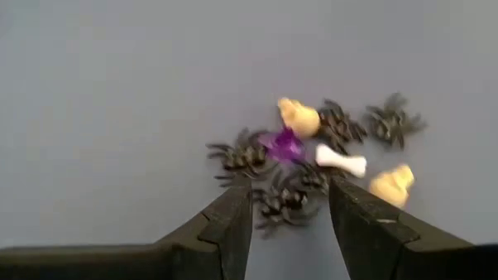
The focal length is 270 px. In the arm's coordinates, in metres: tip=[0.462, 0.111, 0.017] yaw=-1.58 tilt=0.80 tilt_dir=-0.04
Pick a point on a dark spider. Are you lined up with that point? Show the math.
Dark spider: pixel (281, 201)
Spot straight below the gripper: (287, 201)
Offset right in the image ≈ -0.003 m
Offset up in the image ≈ 0.000 m
Image right, in the arm's axes = (cos(yaw), sin(yaw)) = (cos(-1.58), sin(-1.58)) = (-0.009, -1.000)
Image up, in the arm's axes = (-sin(yaw), cos(yaw)) = (1.000, -0.009)
Move = offset right × image right + offset up × image up = -0.003 × (-0.009, -1.000) + 0.000 × (1.000, -0.009) = (0.000, 0.003) m
Goal = tip + move = (0.462, 0.111) + (0.000, 0.003) = (0.462, 0.114) m
Length of the move = √(0.000² + 0.003²) = 0.003 m
Lined up (within 0.02 m)? 0.003 < 0.02, so yes
